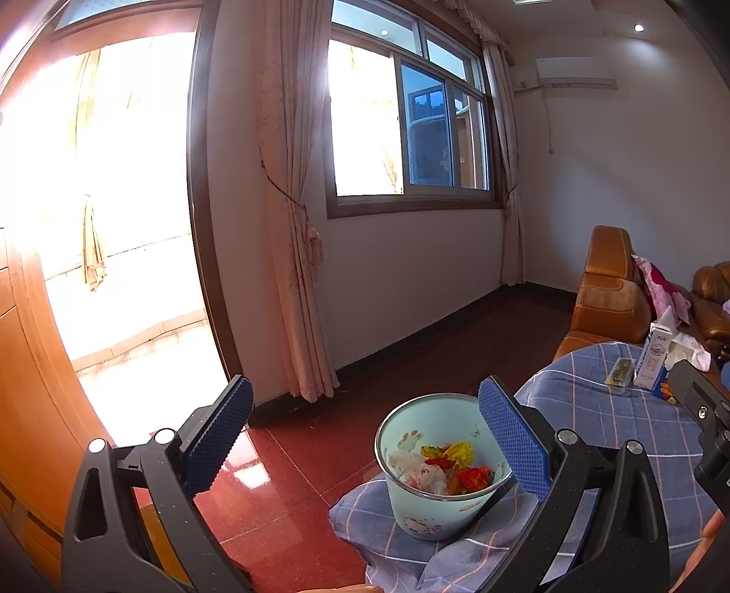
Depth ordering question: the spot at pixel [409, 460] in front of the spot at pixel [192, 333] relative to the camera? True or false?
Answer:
True
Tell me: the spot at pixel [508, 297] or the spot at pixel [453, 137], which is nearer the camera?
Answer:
The spot at pixel [453, 137]
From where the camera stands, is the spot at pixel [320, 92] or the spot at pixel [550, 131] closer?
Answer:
The spot at pixel [320, 92]
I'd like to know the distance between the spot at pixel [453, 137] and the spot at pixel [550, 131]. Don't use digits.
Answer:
One hundred twenty-four centimetres
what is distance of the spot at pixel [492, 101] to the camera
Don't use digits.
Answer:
One hundred eighty-nine centimetres
